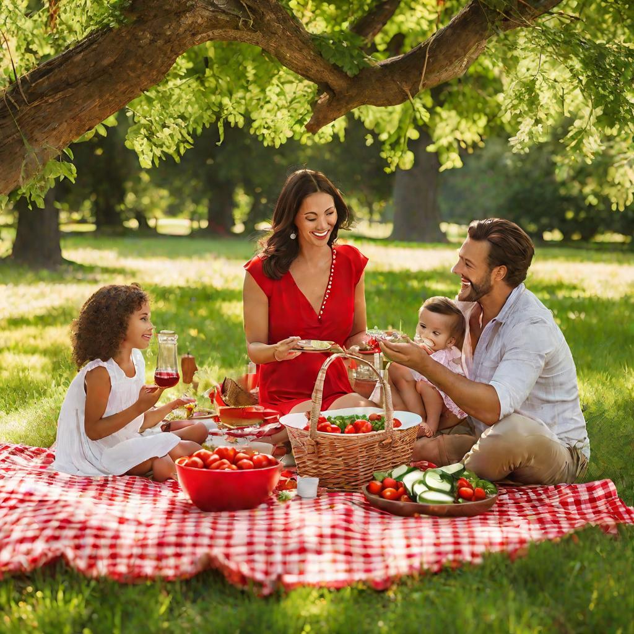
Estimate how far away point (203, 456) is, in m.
4.730
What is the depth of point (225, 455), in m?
4.766
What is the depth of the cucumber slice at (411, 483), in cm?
471.1
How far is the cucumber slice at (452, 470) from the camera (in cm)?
481.2
